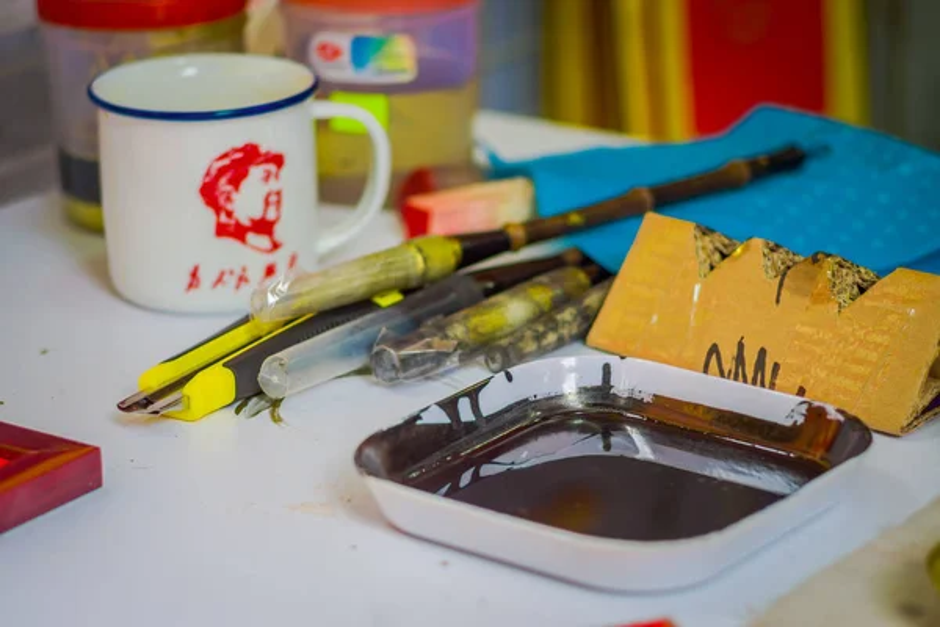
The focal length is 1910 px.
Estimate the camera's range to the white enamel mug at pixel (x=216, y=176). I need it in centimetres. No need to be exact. 69 cm
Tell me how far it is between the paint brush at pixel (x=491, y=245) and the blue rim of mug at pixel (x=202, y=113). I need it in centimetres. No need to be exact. 12 cm
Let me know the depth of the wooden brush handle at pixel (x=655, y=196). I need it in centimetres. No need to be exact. 77 cm
